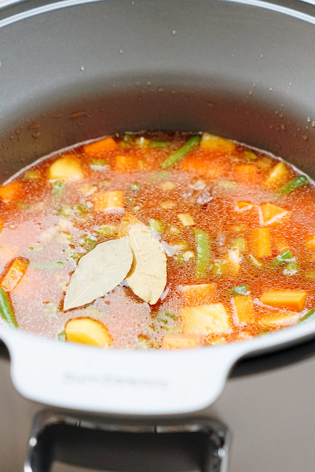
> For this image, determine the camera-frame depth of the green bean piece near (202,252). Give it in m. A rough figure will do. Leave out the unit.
0.47
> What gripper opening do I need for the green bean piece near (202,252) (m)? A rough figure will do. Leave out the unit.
0.01
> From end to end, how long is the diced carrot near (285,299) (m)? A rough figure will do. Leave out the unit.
0.03
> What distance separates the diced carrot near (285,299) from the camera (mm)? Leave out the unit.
444
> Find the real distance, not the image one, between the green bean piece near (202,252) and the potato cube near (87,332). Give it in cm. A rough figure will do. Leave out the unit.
10
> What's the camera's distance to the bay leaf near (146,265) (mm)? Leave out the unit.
453
